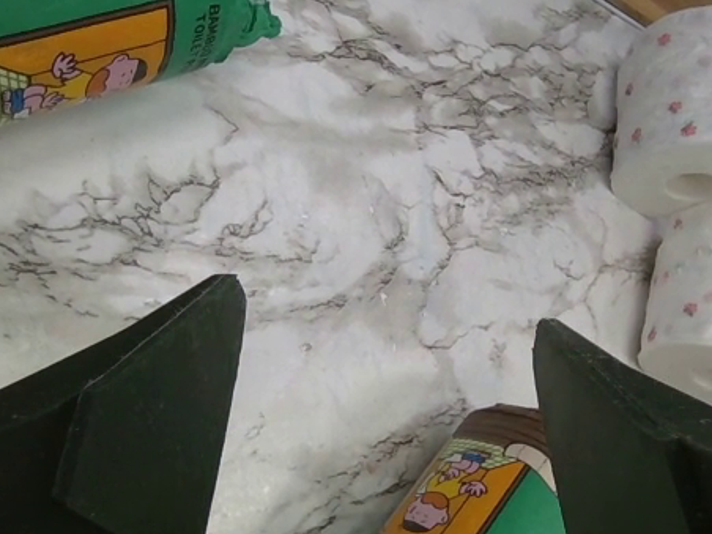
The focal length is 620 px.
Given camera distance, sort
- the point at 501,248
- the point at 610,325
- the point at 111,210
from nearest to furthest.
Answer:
the point at 111,210
the point at 501,248
the point at 610,325

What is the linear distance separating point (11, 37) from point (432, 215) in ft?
0.738

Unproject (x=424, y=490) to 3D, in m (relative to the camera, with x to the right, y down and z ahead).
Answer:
(0.030, 0.097, 0.266)

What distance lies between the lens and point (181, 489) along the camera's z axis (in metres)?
0.108

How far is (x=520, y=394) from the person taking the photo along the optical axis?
36.4cm

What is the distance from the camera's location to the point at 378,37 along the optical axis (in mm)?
340

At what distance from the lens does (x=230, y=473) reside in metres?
0.264

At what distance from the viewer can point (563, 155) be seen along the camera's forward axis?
1.373ft

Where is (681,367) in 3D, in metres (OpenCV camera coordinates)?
(0.222, 0.069, 0.404)

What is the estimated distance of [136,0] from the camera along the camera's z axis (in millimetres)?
183

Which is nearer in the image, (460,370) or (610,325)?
(460,370)

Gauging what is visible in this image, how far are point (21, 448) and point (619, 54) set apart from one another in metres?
0.516

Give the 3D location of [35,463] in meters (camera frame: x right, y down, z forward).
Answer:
(-0.032, 0.020, 0.064)

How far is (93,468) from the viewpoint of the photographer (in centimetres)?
7.3

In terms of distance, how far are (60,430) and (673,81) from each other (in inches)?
16.83

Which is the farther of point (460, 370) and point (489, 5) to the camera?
point (489, 5)

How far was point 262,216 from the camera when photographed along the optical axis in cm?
28.7

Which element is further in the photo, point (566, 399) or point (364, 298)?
point (364, 298)

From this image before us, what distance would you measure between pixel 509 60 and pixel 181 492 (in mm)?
365

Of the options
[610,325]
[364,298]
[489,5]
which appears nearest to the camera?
[364,298]

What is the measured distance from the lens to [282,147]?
29.8 cm

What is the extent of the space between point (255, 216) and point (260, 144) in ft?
0.114

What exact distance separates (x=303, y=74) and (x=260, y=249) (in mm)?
93
